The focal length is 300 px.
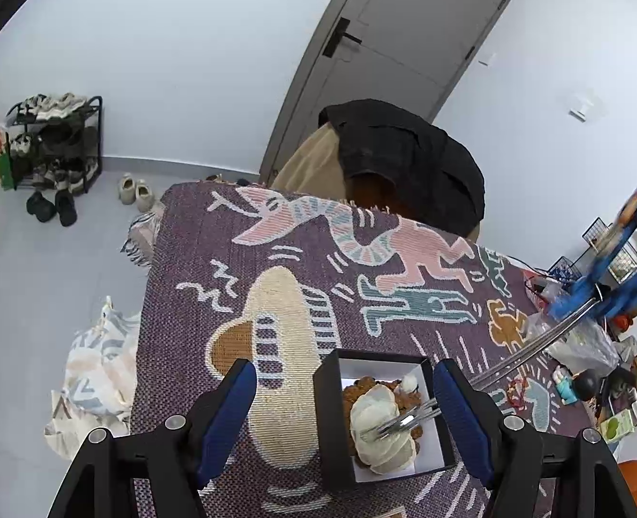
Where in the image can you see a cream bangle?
(381, 423)

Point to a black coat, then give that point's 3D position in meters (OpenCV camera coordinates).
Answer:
(408, 156), at (0.200, -0.236, 0.625)

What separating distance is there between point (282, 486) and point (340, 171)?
551mm

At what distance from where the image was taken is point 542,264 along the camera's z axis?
2.983ft

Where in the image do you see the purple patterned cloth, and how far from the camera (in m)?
(225, 257), 0.334 m

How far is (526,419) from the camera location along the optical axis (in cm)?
31.3

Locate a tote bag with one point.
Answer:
(96, 382)

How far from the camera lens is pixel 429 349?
13.77 inches

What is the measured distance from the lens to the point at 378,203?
0.710 m

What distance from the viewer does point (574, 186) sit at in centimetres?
78.4

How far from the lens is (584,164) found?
737mm

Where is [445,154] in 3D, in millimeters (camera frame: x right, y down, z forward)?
(314, -272, 666)

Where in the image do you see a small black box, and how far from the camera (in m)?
(329, 430), 0.209 m

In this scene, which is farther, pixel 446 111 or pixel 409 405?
pixel 446 111

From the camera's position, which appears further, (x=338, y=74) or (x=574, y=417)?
(x=338, y=74)

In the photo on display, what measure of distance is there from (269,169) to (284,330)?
154.4cm

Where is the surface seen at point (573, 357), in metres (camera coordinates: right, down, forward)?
(0.474, 0.174, 0.375)

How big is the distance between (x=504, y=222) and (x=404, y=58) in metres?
1.022

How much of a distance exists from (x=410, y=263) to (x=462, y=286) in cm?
11.6

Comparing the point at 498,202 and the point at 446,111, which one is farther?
the point at 446,111

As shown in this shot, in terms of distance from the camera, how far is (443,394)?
9.4 centimetres

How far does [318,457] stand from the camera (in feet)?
0.696

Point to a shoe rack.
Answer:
(55, 142)
